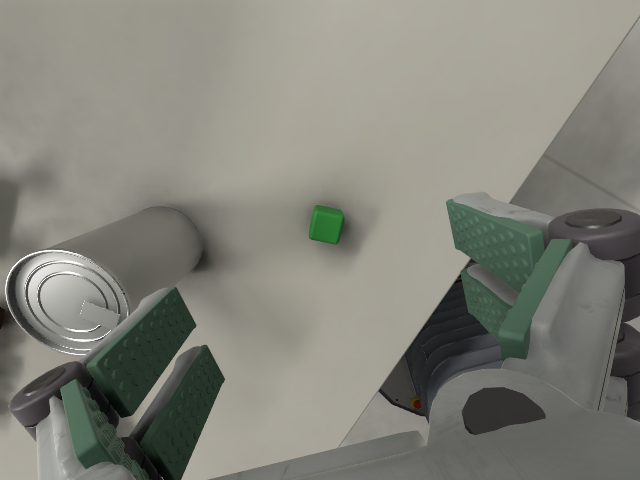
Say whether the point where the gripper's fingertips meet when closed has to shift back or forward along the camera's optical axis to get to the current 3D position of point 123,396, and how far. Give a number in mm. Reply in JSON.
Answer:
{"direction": "back", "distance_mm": 40}

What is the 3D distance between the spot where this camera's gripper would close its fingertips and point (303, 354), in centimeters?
26.1

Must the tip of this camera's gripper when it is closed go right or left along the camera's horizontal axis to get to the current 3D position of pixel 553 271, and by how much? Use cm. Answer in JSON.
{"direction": "right", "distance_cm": 4.1}

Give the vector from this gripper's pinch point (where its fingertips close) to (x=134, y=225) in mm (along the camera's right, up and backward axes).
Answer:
(-152, 36, -118)

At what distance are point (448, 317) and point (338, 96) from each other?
0.64 m

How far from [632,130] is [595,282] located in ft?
4.60

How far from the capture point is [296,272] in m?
0.33

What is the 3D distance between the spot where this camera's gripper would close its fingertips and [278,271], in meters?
0.21

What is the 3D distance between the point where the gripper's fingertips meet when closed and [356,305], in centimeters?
22.4

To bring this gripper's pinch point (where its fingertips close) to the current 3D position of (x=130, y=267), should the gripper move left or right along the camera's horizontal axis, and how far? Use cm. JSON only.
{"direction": "left", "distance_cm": 13.1}

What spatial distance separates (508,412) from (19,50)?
407mm

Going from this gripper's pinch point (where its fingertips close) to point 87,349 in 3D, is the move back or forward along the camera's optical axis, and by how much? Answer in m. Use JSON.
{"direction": "forward", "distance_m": 0.082}

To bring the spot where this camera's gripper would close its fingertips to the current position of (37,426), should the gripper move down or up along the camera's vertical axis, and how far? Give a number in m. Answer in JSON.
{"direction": "down", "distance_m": 0.020}

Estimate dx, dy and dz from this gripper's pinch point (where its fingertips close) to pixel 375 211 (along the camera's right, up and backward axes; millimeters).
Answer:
(55, 54, -181)

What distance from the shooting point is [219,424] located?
39.5 cm

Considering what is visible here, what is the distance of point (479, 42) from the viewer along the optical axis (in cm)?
26.2

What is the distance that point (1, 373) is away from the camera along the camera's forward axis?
14.53 inches

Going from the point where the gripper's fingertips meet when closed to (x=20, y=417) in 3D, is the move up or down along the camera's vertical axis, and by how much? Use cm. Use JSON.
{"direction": "down", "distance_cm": 1.8}

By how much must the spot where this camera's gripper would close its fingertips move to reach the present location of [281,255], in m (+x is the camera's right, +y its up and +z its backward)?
(-0.043, 0.008, -0.196)

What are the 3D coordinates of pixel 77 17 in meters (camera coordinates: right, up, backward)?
(-0.205, 0.188, -0.256)
